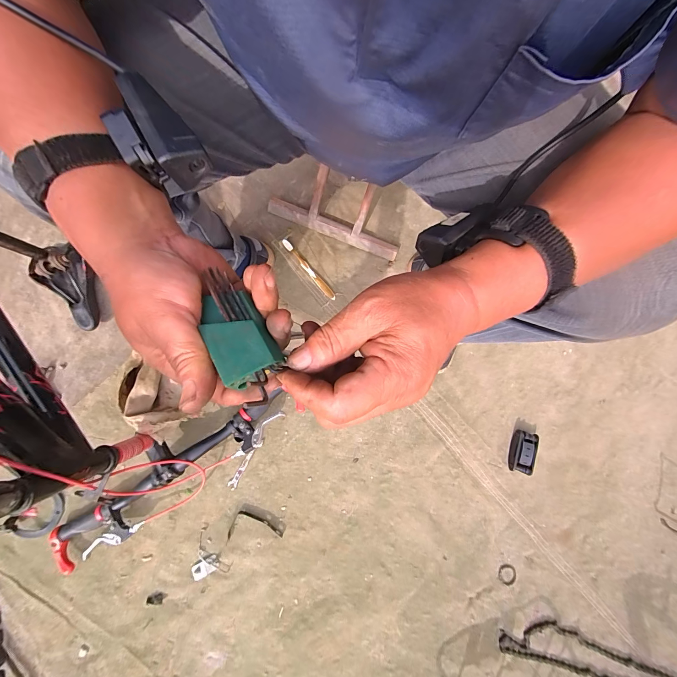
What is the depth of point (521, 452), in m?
0.651
